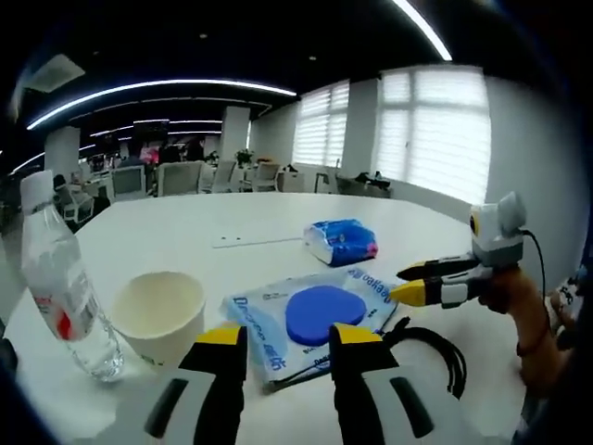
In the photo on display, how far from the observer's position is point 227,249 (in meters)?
0.26

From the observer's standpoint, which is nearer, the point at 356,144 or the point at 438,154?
the point at 438,154

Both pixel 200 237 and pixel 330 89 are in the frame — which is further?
pixel 330 89

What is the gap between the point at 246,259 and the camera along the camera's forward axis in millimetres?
251

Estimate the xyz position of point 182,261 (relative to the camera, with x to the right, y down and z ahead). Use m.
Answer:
(-0.148, 0.037, 0.224)

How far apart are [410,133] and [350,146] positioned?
1105mm

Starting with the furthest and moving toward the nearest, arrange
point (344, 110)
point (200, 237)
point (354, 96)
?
point (344, 110)
point (354, 96)
point (200, 237)

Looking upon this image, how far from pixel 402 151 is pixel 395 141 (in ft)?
0.65

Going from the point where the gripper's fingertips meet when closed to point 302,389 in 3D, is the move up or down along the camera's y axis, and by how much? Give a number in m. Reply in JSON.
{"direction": "down", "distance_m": 0.068}

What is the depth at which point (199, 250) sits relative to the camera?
25.1 cm

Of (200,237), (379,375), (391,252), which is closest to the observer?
(379,375)

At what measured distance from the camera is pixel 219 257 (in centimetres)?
24.5

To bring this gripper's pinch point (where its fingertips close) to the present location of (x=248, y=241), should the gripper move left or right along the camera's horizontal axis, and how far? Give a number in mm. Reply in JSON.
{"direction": "left", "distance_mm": 68}

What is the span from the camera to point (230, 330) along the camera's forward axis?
0.09 metres

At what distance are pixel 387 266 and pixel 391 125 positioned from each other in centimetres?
274.6

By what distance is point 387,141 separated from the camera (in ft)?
7.50

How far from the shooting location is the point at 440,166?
1689 mm

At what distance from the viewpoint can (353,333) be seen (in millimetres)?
92

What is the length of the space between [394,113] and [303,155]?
2.04 meters

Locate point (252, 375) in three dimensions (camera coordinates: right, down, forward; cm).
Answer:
(-3.3, 11.0, 12.0)

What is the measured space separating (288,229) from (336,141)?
11.207ft

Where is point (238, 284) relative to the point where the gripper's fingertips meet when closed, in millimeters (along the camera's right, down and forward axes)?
(-62, 6, 85)

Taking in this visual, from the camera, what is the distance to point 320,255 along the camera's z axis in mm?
267

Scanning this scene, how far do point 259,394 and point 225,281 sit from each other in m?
0.13

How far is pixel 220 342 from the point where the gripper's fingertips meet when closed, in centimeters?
6.0

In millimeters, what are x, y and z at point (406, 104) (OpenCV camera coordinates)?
(1505, -1756, 1892)

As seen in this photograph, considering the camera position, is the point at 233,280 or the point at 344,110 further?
the point at 344,110
